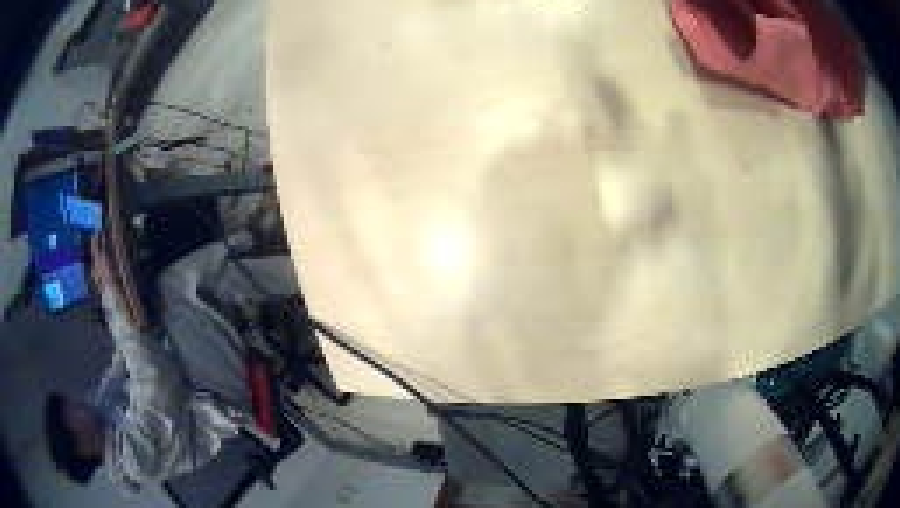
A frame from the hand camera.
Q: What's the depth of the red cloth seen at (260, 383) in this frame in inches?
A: 29.7 in
